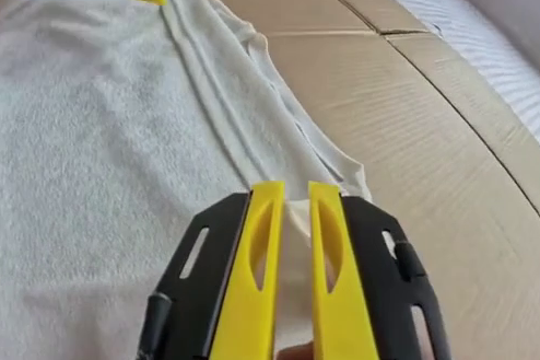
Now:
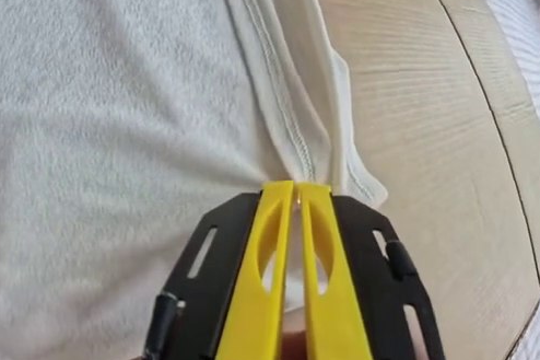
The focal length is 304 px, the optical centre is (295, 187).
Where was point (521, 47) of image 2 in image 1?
[494, 73]
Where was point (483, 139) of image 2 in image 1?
[492, 179]
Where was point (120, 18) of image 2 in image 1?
[160, 176]
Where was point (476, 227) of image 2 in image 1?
[511, 262]
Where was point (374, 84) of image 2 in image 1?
[387, 171]
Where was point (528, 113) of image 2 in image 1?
[521, 134]
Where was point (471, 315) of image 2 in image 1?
[532, 341]
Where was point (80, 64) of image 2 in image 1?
[137, 227]
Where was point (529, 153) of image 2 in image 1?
[535, 172]
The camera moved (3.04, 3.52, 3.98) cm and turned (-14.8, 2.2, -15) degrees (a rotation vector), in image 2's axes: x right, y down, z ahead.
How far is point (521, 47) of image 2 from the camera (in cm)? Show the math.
Match in image 1: (494, 73)
Lens distortion: too large to triangulate
Estimated depth ≈ 92.0 cm
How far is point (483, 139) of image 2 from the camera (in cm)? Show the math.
Match in image 1: (492, 179)
Lens distortion: too large to triangulate
Estimated depth ≈ 51.2 cm
